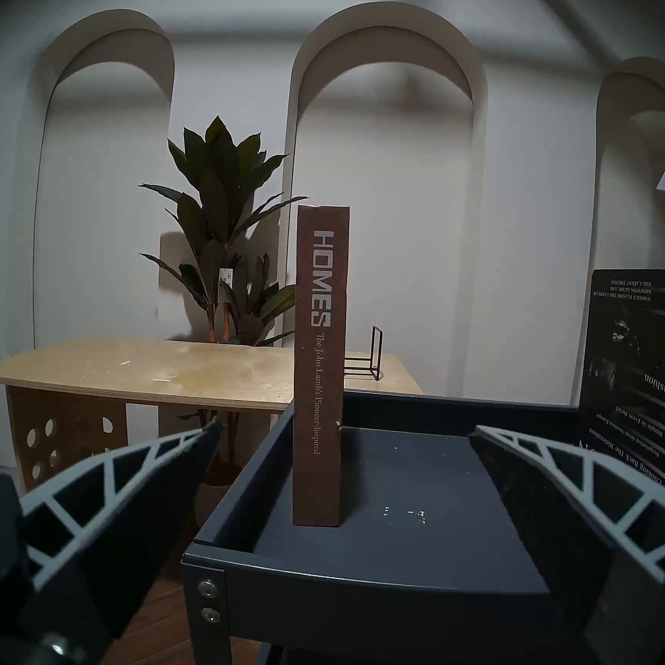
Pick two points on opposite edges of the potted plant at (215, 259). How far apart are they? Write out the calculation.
Real size ≈ 70.5 cm
Edge pixels: (208, 329), (229, 132)
Size in pixels = √((229 − 208)² + (329 − 132)²) = 198 px
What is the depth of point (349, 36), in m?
1.559
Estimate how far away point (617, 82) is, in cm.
158.3
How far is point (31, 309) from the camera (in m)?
1.670
